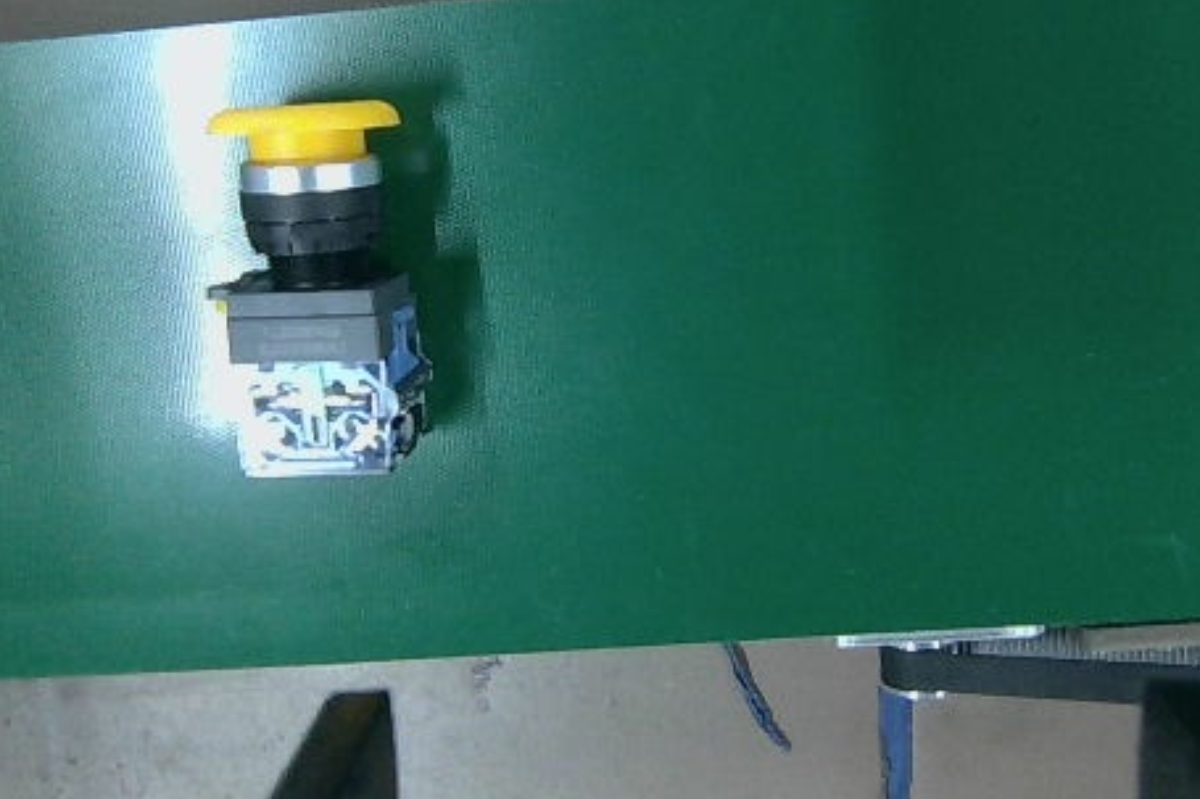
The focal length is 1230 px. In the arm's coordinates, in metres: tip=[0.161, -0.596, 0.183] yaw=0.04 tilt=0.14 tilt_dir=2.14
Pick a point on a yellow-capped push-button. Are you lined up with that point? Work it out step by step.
Yellow-capped push-button: pixel (286, 133)
Going straight down, the gripper lands at: (761, 531)
Error right in the image ≈ -0.097 m
Error up in the image ≈ 0.090 m
Image right, in the arm's axes = (cos(yaw), sin(yaw)) = (cos(0.04), sin(0.04)) = (0.999, 0.040)
Image up, in the arm's axes = (-sin(yaw), cos(yaw)) = (-0.040, 0.999)
Move = error right × image right + error up × image up = -0.097 × (0.999, 0.040) + 0.090 × (-0.040, 0.999) = (-0.101, 0.086) m
Goal = tip + move = (0.161, -0.596) + (-0.101, 0.086) = (0.060, -0.510) m
Length of the move = √((-0.101)² + 0.086²) = 0.133 m
Lined up (within 0.02 m)? 0.133 ≥ 0.02, so no
